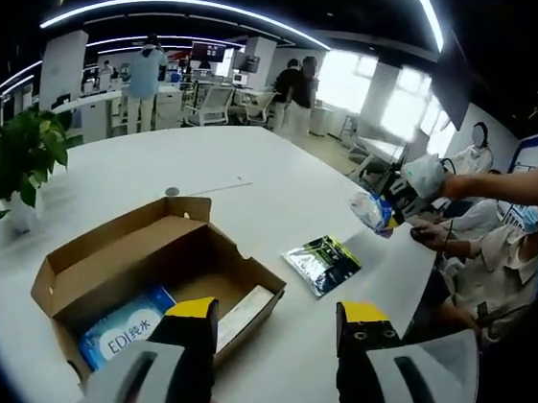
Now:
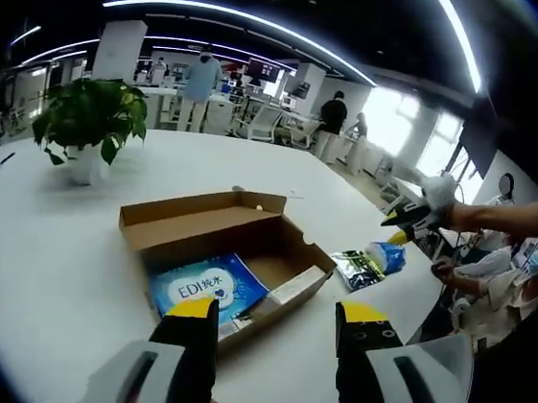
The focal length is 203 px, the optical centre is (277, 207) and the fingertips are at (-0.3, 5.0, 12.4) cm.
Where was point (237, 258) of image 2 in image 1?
[164, 292]
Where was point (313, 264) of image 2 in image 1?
[256, 284]
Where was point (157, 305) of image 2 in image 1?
[90, 364]
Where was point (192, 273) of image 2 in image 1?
[118, 322]
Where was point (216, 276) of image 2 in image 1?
[143, 320]
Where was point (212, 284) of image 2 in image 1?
[140, 332]
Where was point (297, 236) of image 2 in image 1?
[231, 249]
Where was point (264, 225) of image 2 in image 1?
[191, 239]
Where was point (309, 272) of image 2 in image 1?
[252, 297]
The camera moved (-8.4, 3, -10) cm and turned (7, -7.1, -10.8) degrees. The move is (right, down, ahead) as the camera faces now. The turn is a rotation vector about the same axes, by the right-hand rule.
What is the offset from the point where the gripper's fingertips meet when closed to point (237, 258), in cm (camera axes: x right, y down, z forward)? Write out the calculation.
Same point in image 1: (164, 292)
Lens distortion: too large to triangulate
Estimated depth ≈ 35.0 cm
Right of the camera ≈ -7.3 cm
Down from the camera ≈ 9.1 cm
Offset = (right, down, depth) - fingertips = (-7.3, 9.1, 35.0) - (-0.3, 5.0, 12.4) = (-7.0, 4.1, 22.6) cm
Between the fingers? no
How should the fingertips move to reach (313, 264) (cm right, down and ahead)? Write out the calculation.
Same point in image 1: (256, 284)
Lens distortion: small
With the camera's turn undone = (256, 284) rotated by (-7, 7.1, 10.8) degrees = (264, 310)
Parallax in x = 264 - 313 = -49 px
Pixels from centre = 264 - 277 = -13 px
Depth = (focal length · move right - pixels from centre · move ahead) / parallax = (203 · (-8.4) - (-13) · (-10)) / (-49) = (-1705.2 - 130) / (-49) = -1835.2 / (-49) = 37.5 cm
Right of the camera ≈ 6.8 cm
Down from the camera ≈ 10.9 cm
Offset = (right, down, depth) - fingertips = (6.8, 10.9, 37.5) - (-0.3, 5.0, 12.4) = (7.1, 5.9, 25.1) cm
Between the fingers? no
